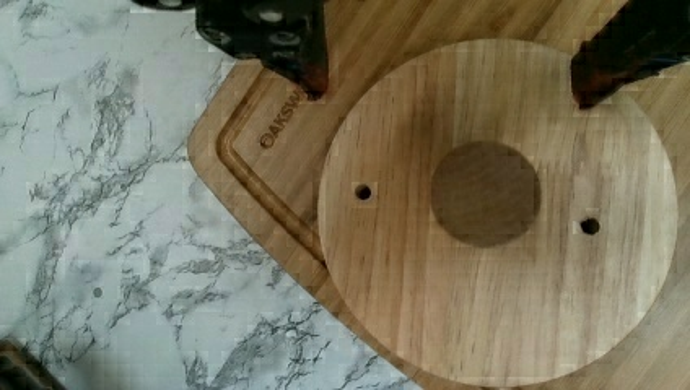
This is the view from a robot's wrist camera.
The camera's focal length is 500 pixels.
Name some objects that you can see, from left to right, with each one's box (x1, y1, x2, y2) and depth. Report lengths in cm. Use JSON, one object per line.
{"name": "wooden cutting board", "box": [189, 0, 690, 388], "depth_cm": 25.8}
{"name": "round wooden disc", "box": [319, 41, 677, 387], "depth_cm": 21.0}

